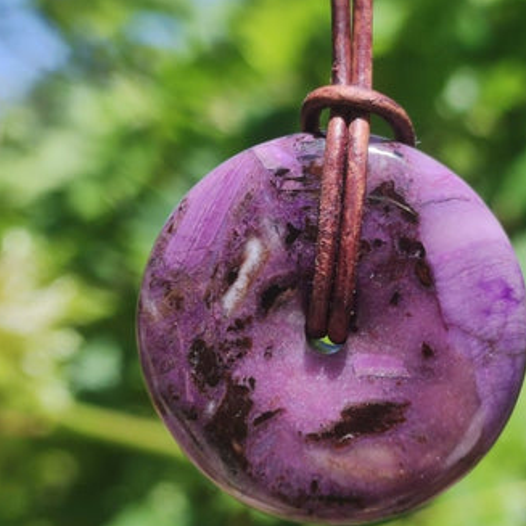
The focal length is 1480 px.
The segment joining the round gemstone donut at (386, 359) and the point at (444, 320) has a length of 0.7 centimetres.
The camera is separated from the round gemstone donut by 14.5 centimetres.
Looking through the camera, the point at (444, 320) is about 14.6 centimetres away.
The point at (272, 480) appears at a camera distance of 14.4 centimetres.
